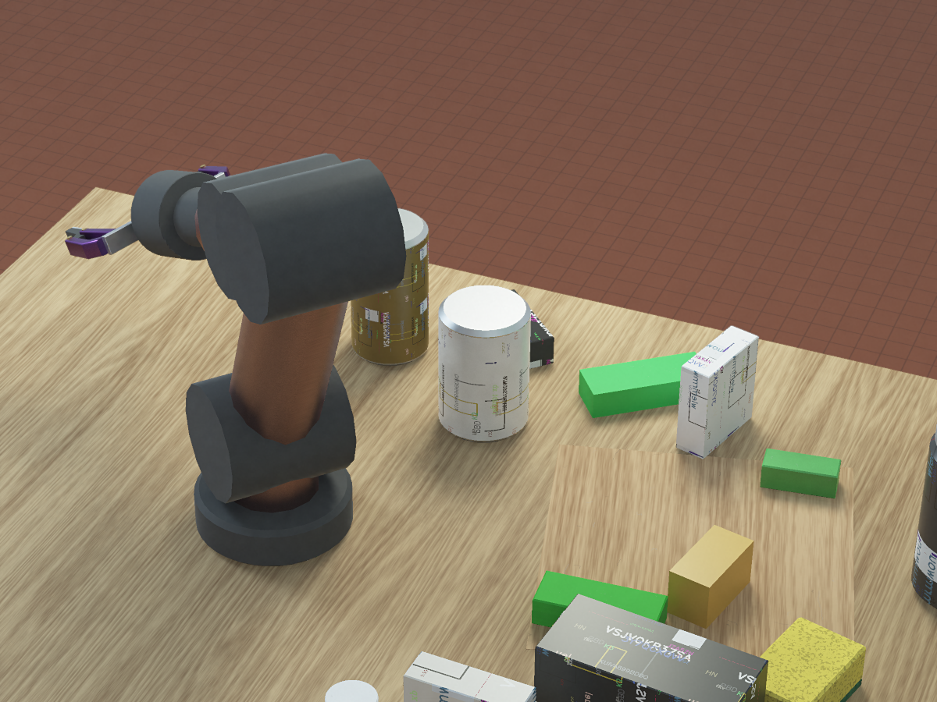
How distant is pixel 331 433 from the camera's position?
1.825 metres

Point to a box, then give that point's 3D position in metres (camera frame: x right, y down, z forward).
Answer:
(717,391), at (0.198, 0.033, 1.947)

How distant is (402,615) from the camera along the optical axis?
71.24 inches

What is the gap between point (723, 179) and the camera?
358.1 cm

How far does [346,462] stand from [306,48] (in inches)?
84.68

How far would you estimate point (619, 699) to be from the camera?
1652 millimetres

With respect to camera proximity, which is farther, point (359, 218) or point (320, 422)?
point (320, 422)

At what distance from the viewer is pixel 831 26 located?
3.996 meters

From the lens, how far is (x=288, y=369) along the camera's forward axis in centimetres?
173.0

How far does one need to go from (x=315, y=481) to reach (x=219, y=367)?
244 millimetres

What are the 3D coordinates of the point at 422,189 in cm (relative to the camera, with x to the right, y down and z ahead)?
(-6.7, -23.4, 355.1)

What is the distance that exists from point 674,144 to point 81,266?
161.8 cm

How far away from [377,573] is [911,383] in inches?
20.14

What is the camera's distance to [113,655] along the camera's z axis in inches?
69.68

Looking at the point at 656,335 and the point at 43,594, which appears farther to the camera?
the point at 656,335

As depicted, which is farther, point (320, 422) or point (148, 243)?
point (148, 243)

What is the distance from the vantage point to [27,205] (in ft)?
11.505

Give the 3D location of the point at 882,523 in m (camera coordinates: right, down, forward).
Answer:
(0.323, 0.135, 1.904)
